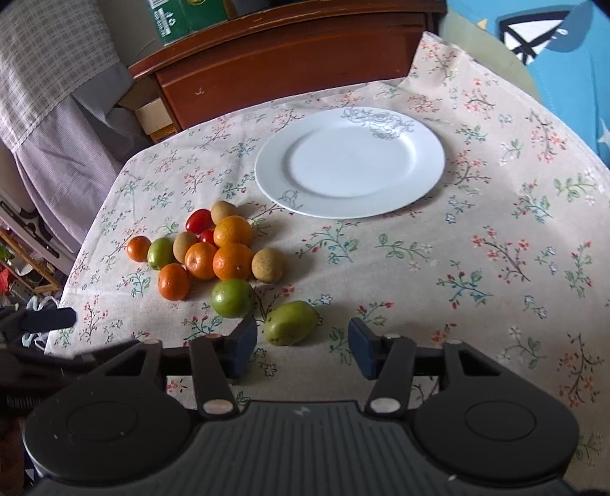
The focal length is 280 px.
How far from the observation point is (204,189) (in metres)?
0.33

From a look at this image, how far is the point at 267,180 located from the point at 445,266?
18.8 cm

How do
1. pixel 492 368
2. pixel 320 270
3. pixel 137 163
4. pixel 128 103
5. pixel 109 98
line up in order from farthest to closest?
1. pixel 128 103
2. pixel 109 98
3. pixel 137 163
4. pixel 320 270
5. pixel 492 368

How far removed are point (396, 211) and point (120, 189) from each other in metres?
0.42

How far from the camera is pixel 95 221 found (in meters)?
0.36

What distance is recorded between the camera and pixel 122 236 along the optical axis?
31.8 centimetres

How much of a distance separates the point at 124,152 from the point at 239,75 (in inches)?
14.38

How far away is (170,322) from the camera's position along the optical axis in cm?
22.2

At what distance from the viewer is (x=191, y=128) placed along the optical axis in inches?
16.96

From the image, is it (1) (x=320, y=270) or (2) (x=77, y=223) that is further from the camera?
(2) (x=77, y=223)

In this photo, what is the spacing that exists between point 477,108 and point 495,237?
184 millimetres

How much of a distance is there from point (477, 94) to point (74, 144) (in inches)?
29.18

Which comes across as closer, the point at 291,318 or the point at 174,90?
the point at 291,318

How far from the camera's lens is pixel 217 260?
0.22 m

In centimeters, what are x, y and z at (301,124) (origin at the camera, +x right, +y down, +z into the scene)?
(0.0, -17.1, 34.1)

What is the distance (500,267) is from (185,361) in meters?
0.22

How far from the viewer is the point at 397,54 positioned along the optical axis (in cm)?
33.7

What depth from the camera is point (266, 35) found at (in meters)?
0.31

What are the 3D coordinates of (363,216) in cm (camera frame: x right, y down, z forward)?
(5.0, -3.3, 22.7)

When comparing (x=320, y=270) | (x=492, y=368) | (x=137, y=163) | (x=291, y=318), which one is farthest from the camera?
(x=137, y=163)

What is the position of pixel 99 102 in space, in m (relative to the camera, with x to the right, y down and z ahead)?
(-0.445, -0.340, 0.435)

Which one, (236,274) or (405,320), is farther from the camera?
(236,274)

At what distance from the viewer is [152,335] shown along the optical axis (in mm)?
220
